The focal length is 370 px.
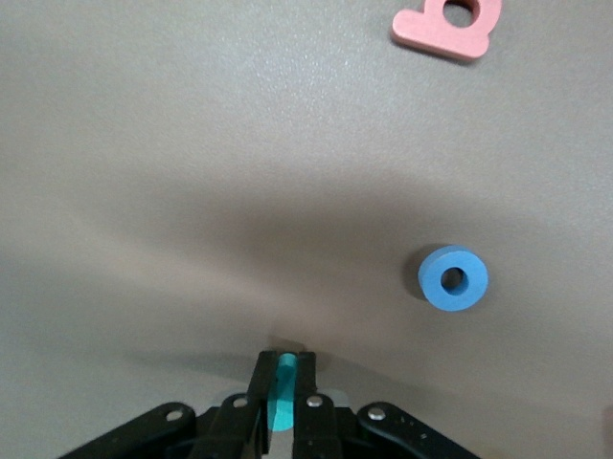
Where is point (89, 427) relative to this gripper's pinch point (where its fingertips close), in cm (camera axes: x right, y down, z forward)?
(-9.5, 3.1, 1.2)

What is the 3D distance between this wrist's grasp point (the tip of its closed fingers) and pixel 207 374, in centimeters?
3.5

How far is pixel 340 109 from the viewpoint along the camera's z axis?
5.31 inches

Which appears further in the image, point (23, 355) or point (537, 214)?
point (23, 355)

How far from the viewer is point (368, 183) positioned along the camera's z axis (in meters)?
0.141

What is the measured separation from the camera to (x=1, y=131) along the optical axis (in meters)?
0.143

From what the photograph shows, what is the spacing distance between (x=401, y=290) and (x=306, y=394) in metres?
0.056

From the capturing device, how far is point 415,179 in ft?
0.458

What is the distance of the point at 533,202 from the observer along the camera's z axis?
0.139 meters

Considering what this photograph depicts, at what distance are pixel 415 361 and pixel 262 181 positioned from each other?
0.099 m

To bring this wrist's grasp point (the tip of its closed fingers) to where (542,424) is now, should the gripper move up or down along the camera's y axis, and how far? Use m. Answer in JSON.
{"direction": "down", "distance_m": 0.022}

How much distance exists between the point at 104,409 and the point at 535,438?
0.198 meters

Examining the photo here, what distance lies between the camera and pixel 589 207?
0.139m

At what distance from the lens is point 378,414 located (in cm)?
10.8

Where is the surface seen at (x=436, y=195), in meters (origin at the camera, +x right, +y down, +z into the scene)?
(0.048, -0.014, 0.141)

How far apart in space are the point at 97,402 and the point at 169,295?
0.223ft

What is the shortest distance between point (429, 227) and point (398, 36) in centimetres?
6.9

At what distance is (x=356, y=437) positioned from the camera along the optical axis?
10.8cm

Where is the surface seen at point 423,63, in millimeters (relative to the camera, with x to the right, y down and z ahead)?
(40, -60, 130)

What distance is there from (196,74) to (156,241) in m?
0.067

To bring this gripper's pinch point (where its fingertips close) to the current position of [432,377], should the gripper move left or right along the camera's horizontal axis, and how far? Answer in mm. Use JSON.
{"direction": "right", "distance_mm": 63}

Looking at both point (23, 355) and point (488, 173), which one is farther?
point (23, 355)

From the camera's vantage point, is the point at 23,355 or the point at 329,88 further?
the point at 23,355

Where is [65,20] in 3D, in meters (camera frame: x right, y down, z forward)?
(-0.088, -0.077, 0.132)

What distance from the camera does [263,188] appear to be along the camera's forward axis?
143mm
